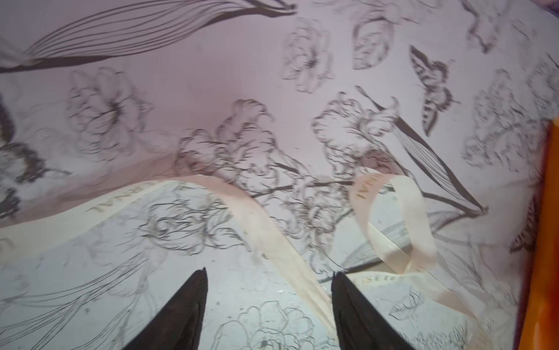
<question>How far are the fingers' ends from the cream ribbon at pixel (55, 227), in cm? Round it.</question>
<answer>Approx. 16 cm.</answer>
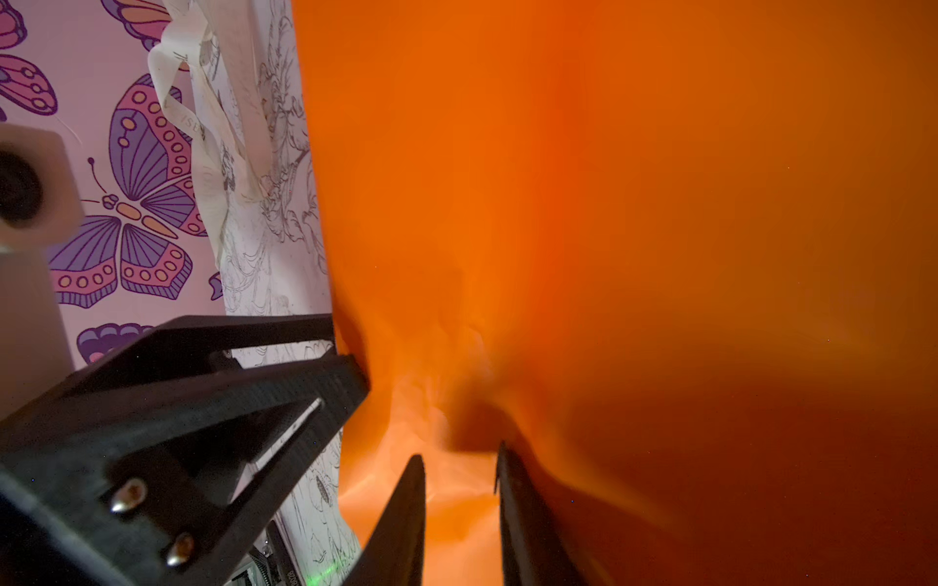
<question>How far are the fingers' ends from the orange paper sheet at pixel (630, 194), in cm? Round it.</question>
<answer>Approx. 8 cm.</answer>
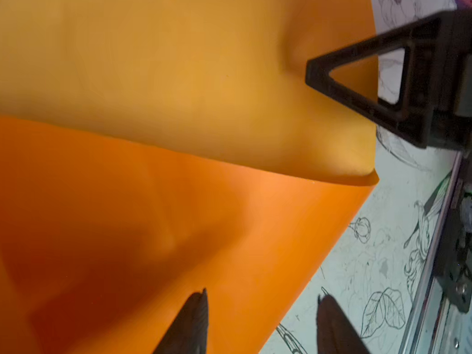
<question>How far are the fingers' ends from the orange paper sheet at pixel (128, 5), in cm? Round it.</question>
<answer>Approx. 13 cm.</answer>
